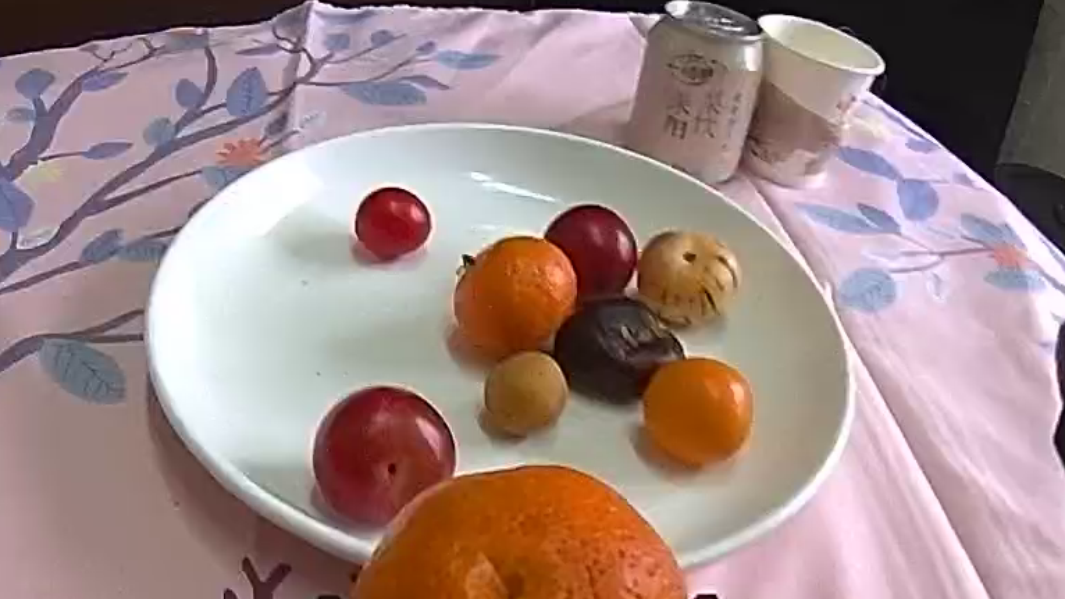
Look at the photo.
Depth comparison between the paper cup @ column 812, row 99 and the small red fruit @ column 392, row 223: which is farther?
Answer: paper cup
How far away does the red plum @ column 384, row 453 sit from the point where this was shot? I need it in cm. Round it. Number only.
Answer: 23
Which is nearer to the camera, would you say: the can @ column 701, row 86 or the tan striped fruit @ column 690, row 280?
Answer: tan striped fruit
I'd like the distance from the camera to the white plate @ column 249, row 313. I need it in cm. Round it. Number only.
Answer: 31
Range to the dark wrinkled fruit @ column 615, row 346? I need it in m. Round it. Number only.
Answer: 0.30
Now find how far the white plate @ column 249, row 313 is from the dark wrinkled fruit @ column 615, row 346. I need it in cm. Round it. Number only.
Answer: 14
